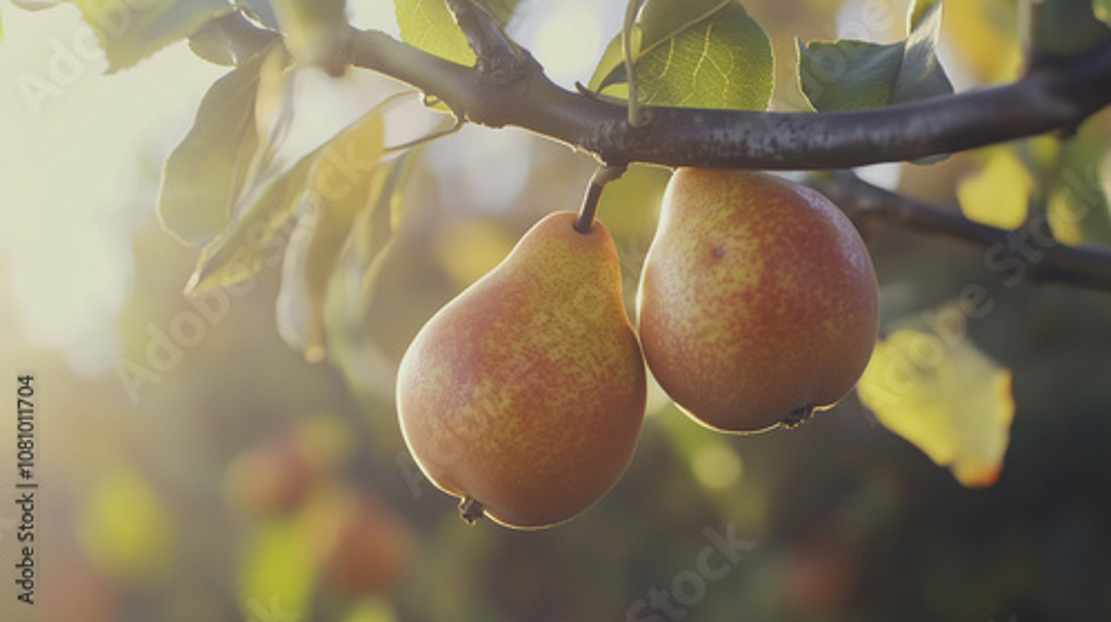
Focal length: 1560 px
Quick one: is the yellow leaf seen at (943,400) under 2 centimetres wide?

no

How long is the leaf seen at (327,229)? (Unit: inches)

It measures roughly 3.2 inches.

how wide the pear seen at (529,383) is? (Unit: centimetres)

Maybe 6.4 centimetres.

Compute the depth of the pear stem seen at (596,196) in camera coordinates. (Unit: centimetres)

44.2 centimetres.

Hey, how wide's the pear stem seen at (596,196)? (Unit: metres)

About 0.004 metres.

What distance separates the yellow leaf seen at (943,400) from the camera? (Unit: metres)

Depth: 0.551 metres.

